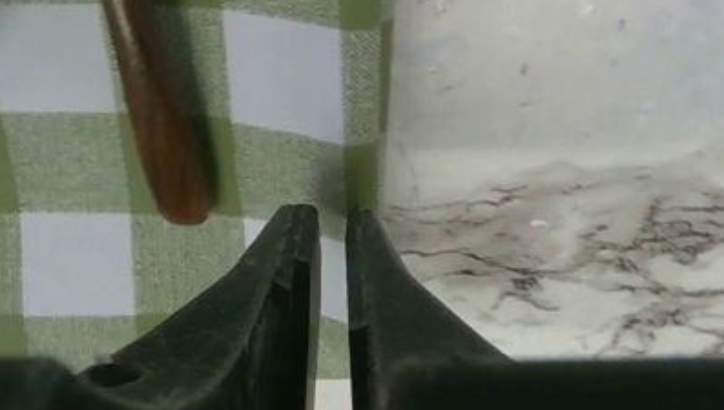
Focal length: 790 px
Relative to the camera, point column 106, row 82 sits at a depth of 158 mm.
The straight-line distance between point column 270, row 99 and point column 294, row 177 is 18 mm.
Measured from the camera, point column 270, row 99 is 151 mm away.
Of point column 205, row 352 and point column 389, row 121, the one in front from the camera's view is point column 205, row 352.
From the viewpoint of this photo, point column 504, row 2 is 149 mm away.
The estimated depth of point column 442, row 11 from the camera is 150 mm.
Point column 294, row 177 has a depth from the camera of 160 mm.
